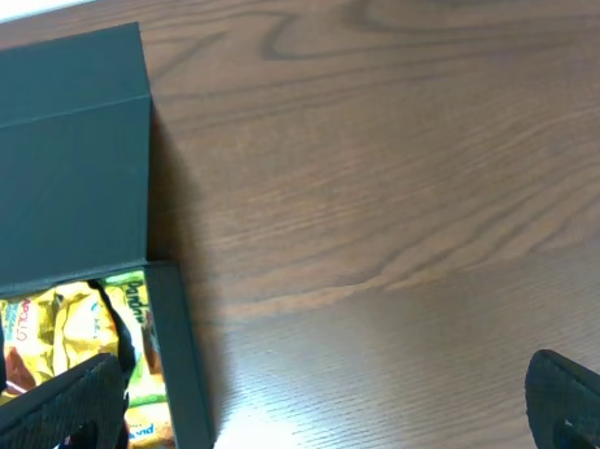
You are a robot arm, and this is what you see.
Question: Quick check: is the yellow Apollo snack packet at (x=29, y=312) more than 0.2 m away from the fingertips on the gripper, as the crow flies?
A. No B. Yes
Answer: B

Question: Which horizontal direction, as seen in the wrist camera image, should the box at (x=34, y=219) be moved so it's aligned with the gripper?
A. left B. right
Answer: B

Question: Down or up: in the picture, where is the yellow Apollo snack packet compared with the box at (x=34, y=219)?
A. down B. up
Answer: A

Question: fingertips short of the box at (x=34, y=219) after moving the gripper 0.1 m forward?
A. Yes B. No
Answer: A

